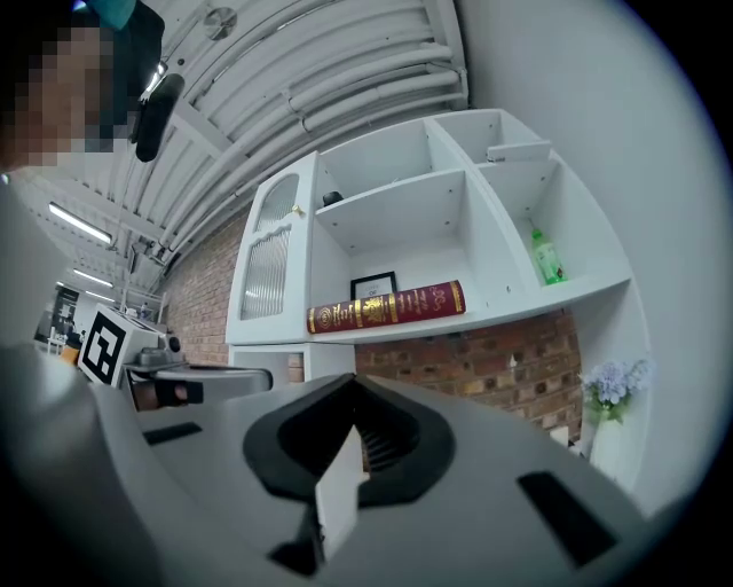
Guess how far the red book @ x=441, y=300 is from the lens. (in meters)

Maybe 0.241 meters.

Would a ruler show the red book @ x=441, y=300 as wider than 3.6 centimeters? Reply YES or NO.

YES

